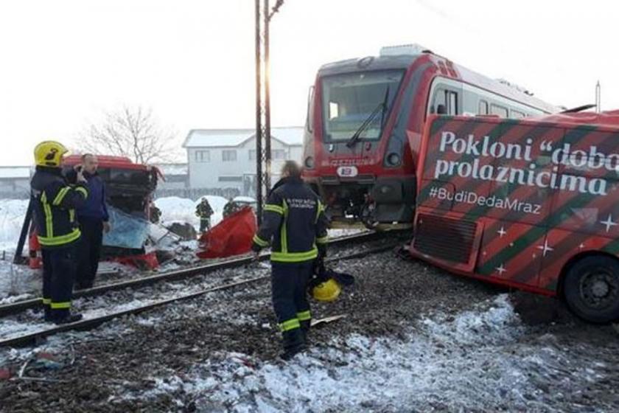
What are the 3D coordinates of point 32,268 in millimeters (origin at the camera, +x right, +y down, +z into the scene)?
(-4416, 991, 9625)

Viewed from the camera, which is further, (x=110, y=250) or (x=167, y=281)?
(x=110, y=250)

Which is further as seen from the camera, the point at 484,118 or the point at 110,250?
the point at 110,250

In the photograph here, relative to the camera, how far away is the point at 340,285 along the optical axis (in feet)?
23.8

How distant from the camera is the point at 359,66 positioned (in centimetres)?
1052

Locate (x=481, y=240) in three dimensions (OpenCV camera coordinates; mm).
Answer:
(2176, 433, 7648)

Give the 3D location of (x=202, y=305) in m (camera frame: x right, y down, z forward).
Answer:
(-1.21, 1.12, 6.84)

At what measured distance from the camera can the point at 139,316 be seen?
250 inches

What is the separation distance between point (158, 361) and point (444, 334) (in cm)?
293

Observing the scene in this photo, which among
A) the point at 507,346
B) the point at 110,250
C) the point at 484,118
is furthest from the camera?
the point at 110,250

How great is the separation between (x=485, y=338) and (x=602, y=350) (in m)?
1.15

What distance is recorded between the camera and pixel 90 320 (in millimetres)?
6004

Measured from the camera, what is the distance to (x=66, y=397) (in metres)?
4.13

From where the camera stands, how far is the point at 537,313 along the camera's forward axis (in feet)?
22.9

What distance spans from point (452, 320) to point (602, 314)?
5.65 ft

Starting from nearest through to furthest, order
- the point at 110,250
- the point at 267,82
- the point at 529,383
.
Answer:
the point at 529,383
the point at 110,250
the point at 267,82

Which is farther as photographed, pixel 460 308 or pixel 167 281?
pixel 167 281

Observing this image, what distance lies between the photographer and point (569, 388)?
5023 mm

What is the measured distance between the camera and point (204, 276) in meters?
8.82

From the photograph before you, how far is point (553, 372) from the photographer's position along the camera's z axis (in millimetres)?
5301

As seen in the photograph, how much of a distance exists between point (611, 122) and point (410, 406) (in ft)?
16.1

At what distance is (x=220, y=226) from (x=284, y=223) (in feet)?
21.4

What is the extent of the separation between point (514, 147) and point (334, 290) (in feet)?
10.2
